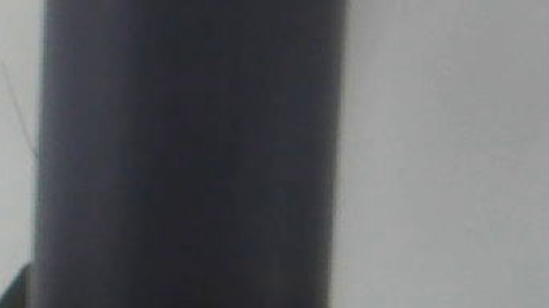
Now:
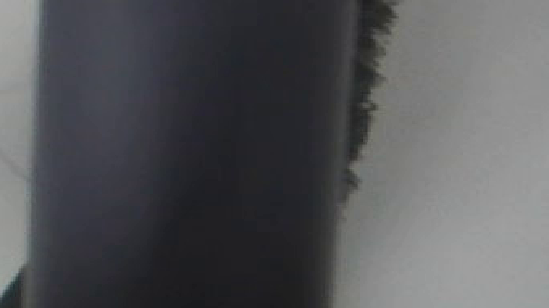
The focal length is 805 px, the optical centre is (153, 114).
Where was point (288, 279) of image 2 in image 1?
on the gripper
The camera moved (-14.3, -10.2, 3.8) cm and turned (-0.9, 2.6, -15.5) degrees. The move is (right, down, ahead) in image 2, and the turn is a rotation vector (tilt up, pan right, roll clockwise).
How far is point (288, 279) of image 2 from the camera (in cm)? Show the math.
Same point in image 1: it moves with the camera, so can't triangulate
Depth ≈ 7.9 cm
